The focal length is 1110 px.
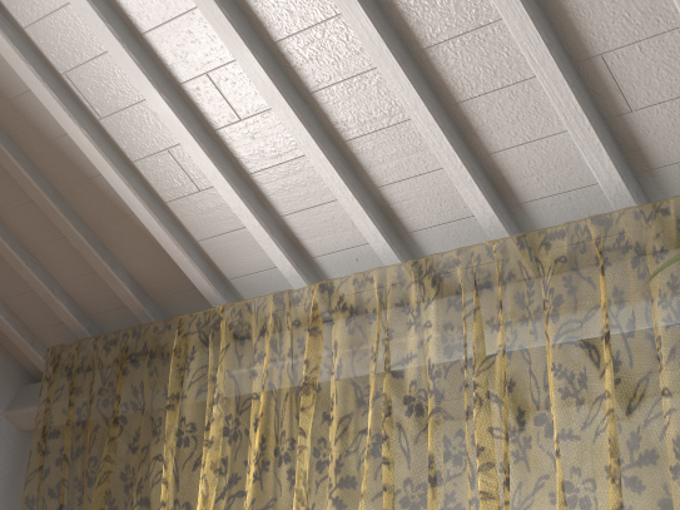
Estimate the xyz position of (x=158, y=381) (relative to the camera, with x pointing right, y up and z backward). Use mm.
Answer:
(-2366, -1648, -14330)

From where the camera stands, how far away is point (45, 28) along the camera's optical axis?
3758 millimetres

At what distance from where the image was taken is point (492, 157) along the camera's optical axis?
3.48 meters

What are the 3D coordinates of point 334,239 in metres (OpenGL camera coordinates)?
(-0.02, 0.05, -3.98)

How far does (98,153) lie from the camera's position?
400cm

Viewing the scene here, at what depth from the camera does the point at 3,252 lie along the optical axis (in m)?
4.65

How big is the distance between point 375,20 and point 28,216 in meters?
1.98

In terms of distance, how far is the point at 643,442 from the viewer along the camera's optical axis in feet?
35.3

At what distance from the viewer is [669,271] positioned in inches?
426

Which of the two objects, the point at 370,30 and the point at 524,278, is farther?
the point at 524,278

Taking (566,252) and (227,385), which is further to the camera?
(227,385)

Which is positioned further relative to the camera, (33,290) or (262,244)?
(33,290)

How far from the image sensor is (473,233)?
3725 millimetres

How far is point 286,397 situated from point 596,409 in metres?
3.26

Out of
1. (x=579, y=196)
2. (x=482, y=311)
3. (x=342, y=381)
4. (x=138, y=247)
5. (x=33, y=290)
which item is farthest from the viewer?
(x=342, y=381)

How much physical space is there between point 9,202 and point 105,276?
504 mm

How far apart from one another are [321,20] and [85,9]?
0.79 metres

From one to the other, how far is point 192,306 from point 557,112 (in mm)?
1928

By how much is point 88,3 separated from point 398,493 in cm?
980

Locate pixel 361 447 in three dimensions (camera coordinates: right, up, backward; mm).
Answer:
(237, -2174, -12513)

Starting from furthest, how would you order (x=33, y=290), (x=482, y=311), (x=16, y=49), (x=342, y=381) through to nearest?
(x=342, y=381)
(x=482, y=311)
(x=33, y=290)
(x=16, y=49)

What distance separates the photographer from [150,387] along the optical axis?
1454 centimetres

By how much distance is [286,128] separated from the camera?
3.60 m
